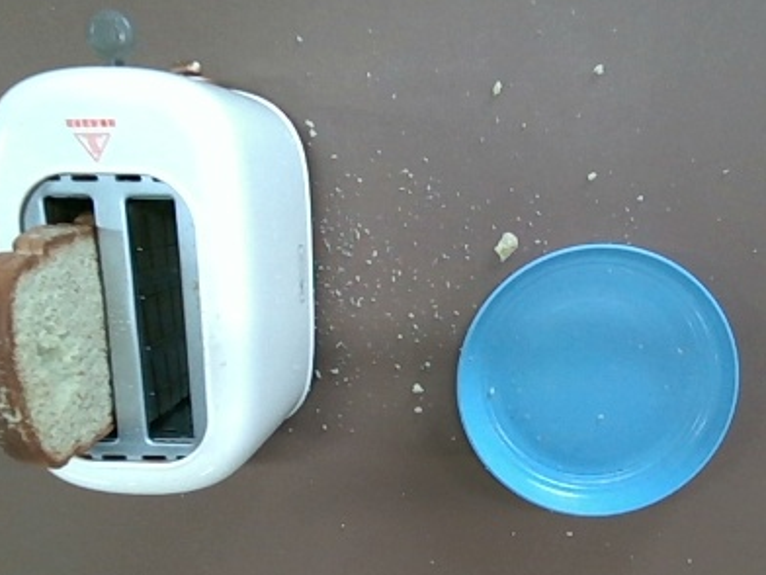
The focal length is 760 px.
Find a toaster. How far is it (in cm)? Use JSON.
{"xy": [184, 165], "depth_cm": 36.7}
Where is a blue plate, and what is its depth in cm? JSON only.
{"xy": [598, 374], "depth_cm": 54.7}
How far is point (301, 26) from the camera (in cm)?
49.7
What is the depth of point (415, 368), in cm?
55.4
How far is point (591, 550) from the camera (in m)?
0.589
